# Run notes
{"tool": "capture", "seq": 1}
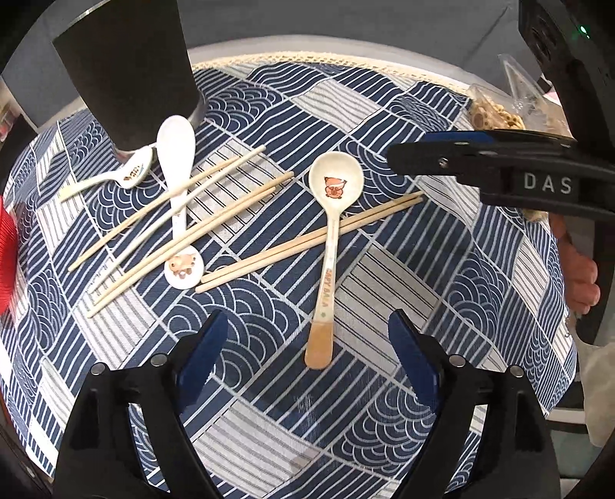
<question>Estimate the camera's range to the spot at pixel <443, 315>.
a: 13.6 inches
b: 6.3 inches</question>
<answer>b</answer>
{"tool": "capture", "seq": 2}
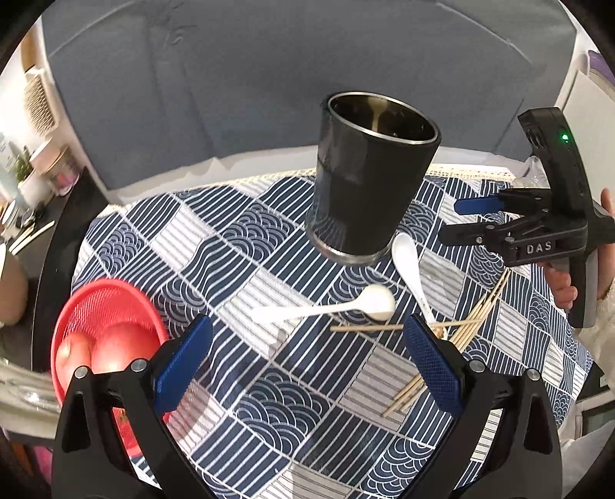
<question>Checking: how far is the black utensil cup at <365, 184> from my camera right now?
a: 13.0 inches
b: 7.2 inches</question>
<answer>b</answer>
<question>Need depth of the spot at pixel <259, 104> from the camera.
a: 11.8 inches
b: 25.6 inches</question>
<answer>a</answer>
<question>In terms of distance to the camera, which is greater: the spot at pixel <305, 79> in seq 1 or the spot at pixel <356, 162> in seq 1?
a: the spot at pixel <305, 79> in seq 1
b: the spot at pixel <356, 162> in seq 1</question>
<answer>a</answer>
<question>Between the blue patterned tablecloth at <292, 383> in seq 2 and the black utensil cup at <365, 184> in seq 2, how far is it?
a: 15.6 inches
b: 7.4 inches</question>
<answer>b</answer>
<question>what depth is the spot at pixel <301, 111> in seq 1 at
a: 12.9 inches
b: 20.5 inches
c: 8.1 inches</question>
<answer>c</answer>
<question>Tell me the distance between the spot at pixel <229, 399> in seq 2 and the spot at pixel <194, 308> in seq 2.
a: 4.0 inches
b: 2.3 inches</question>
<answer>a</answer>
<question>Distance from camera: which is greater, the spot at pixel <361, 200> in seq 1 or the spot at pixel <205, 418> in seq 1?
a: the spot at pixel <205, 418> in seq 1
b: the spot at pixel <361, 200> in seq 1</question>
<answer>b</answer>
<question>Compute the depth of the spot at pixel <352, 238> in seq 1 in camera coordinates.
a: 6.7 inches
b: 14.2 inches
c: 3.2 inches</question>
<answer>a</answer>
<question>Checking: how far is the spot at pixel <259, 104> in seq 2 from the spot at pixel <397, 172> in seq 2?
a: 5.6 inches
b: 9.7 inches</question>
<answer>b</answer>
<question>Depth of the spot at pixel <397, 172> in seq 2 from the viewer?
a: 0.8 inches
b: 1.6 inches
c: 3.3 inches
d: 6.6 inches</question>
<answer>d</answer>
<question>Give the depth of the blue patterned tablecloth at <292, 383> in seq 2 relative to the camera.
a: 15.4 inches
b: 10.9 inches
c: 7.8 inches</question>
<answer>c</answer>
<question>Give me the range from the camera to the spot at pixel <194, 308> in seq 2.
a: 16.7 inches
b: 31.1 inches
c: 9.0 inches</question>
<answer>c</answer>
